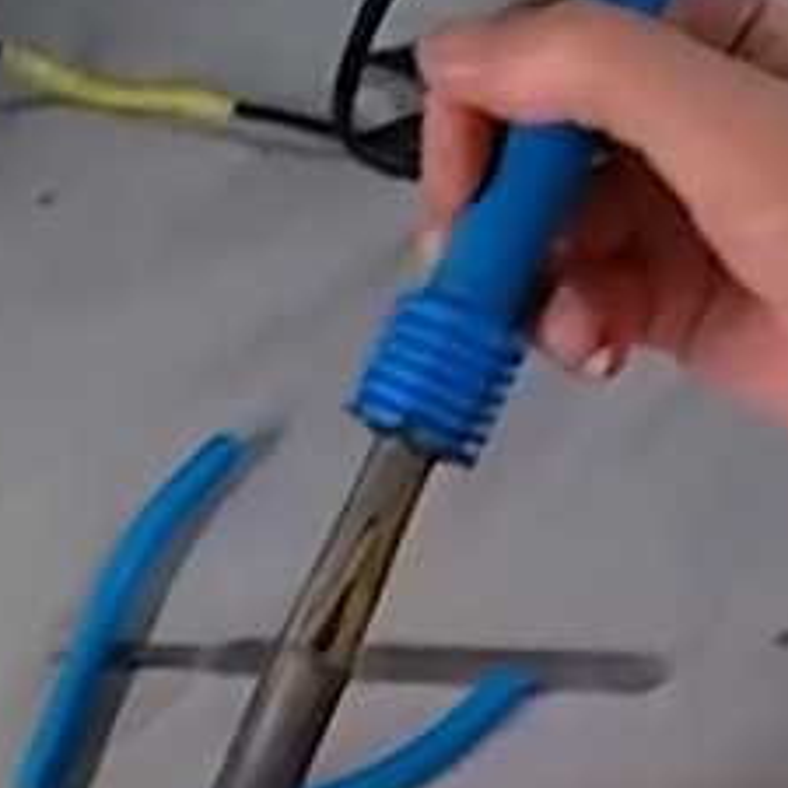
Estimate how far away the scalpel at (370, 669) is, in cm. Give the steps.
Edges: (114, 648), (668, 676)
Actual span ≈ 13.1 cm
Apparent span = √((668 − 114)² + (676 − 648)²) = 555 px
Focal length ≈ 2000 px
Distance from the camera = focal length × actual span / apparent span = 2000 × 13.1 / 555 = 47.2 cm
